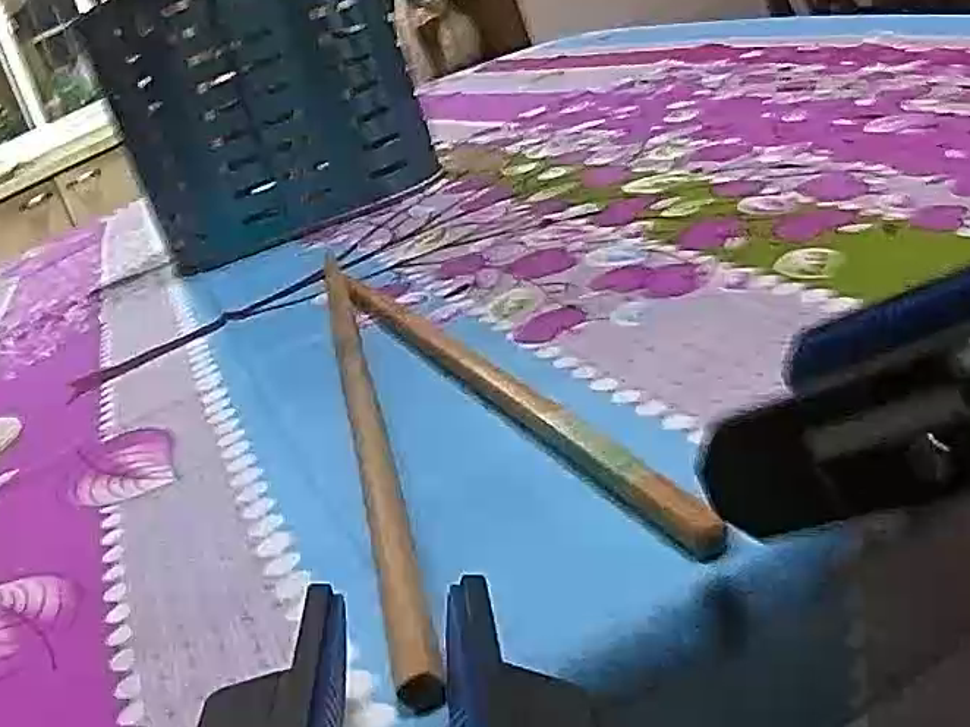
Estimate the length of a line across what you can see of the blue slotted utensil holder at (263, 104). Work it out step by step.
True span ≈ 14.0 cm
Edge pixels: (128, 151), (394, 40)
Span in pixels = √((394 − 128)² + (151 − 40)²) = 288 px
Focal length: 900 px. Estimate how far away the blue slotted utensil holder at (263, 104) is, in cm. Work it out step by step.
Depth = focal length × true span ÷ span in pixels = 900 × 14.0 ÷ 288 = 43.8 cm
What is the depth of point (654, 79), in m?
0.502
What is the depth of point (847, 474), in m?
0.094
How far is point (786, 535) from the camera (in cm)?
11.7
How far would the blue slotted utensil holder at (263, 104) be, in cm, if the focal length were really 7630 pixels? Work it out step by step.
Depth = focal length × true span ÷ span in pixels = 7630 × 14.0 ÷ 288 = 370.9 cm
